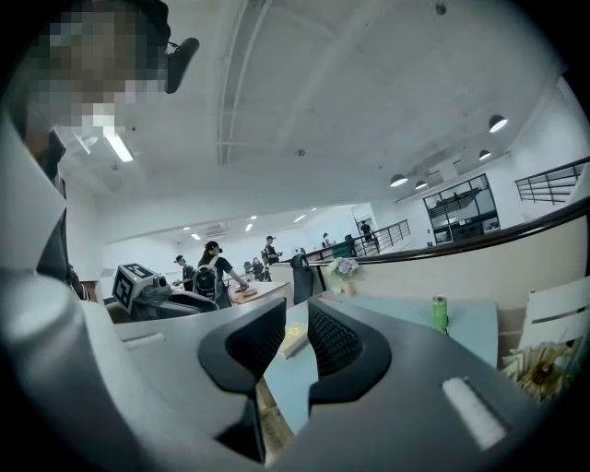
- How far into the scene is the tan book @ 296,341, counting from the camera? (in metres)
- 0.55 m
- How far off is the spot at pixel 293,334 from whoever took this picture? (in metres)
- 0.61 m
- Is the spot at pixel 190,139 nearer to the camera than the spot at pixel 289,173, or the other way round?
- the spot at pixel 190,139
